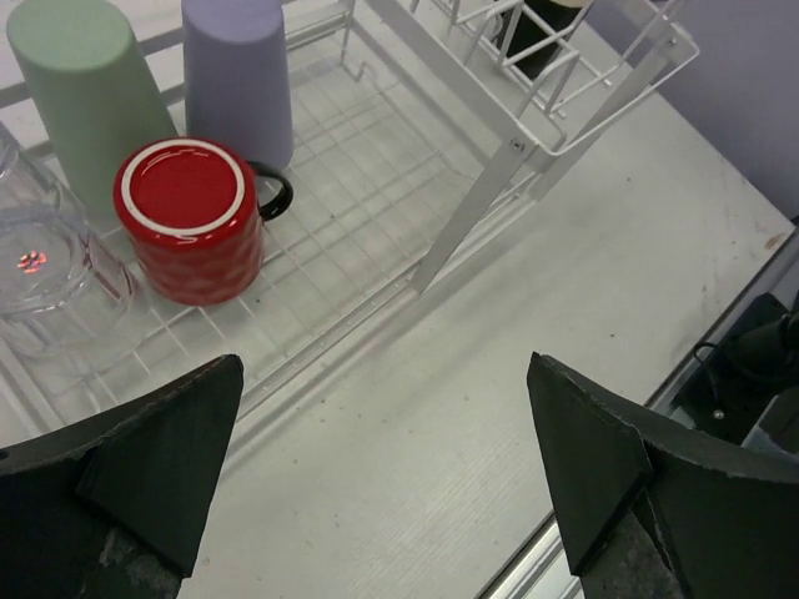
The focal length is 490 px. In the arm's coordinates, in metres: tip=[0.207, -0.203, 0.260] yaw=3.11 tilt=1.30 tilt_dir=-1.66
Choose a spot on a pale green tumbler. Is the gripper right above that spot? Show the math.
Pale green tumbler: pixel (90, 81)
Going straight down, the gripper lands at: (318, 476)
Error right in the picture ~ -0.152 m
Error up in the picture ~ 0.182 m
Picture right, in the arm's axes = (cos(yaw), sin(yaw)) = (cos(3.11), sin(3.11)) = (-1.000, 0.032)
Picture up, in the arm's axes = (-sin(yaw), cos(yaw)) = (-0.032, -1.000)
Move = error right * picture right + error up * picture up = -0.152 * (-1.000, 0.032) + 0.182 * (-0.032, -1.000) = (0.146, -0.187) m
Target = tip + move = (0.207, -0.203) + (0.146, -0.187) = (0.353, -0.390) m
Distance to move = sqrt(0.146**2 + (-0.187)**2) = 0.237 m
Lined up (within 0.02 m)? 0.237 >= 0.02, so no
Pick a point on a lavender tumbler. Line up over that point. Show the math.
Lavender tumbler: pixel (234, 43)
Going straight down, the gripper lands at: (318, 476)
Error right in the picture ~ -0.082 m
Error up in the picture ~ 0.226 m
Picture right, in the arm's axes = (cos(yaw), sin(yaw)) = (cos(3.11), sin(3.11)) = (-1.000, 0.032)
Picture up, in the arm's axes = (-sin(yaw), cos(yaw)) = (-0.032, -1.000)
Move = error right * picture right + error up * picture up = -0.082 * (-1.000, 0.032) + 0.226 * (-0.032, -1.000) = (0.075, -0.229) m
Target = tip + move = (0.207, -0.203) + (0.075, -0.229) = (0.282, -0.432) m
Distance to move = sqrt(0.075**2 + (-0.229)**2) = 0.241 m
Lined up before the move (within 0.02 m)? 0.241 >= 0.02, so no
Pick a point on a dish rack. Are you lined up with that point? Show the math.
Dish rack: pixel (428, 140)
Going straight down, the gripper lands at: (318, 476)
Error right in the picture ~ 0.089 m
Error up in the picture ~ 0.345 m
Picture right, in the arm's axes = (cos(yaw), sin(yaw)) = (cos(3.11), sin(3.11)) = (-1.000, 0.032)
Picture up, in the arm's axes = (-sin(yaw), cos(yaw)) = (-0.032, -1.000)
Move = error right * picture right + error up * picture up = 0.089 * (-1.000, 0.032) + 0.345 * (-0.032, -1.000) = (-0.100, -0.342) m
Target = tip + move = (0.207, -0.203) + (-0.100, -0.342) = (0.107, -0.545) m
Distance to move = sqrt((-0.100)**2 + (-0.342)**2) = 0.356 m
Lined up (within 0.02 m)? 0.356 >= 0.02, so no
